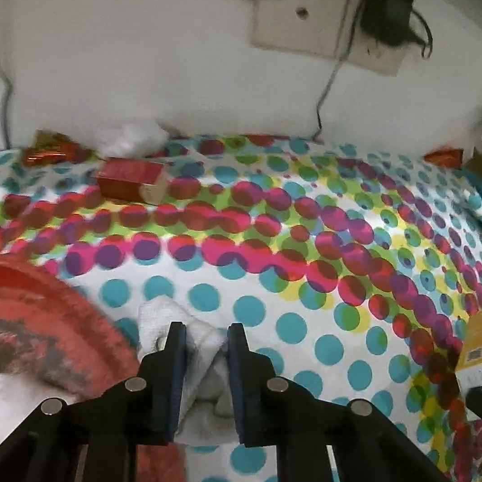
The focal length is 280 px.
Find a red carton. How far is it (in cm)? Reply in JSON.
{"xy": [131, 178], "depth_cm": 22.6}
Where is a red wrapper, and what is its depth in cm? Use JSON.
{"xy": [51, 152], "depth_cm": 26.5}
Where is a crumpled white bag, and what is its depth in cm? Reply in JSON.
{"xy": [131, 139], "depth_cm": 24.8}
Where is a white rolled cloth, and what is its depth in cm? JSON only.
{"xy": [191, 339], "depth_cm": 12.4}
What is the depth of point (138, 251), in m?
0.223
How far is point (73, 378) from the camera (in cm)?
17.2
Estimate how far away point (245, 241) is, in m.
0.231
